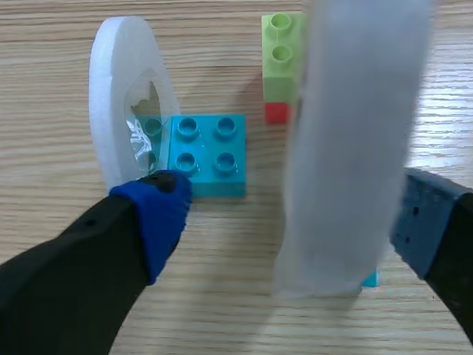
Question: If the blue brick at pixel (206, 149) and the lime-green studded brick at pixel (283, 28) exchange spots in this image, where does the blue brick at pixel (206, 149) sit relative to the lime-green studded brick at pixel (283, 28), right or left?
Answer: Right

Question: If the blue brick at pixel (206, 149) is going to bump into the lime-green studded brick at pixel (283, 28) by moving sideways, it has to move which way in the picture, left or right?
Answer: Right

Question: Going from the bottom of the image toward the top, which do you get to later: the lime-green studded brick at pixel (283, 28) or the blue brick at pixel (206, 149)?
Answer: The lime-green studded brick

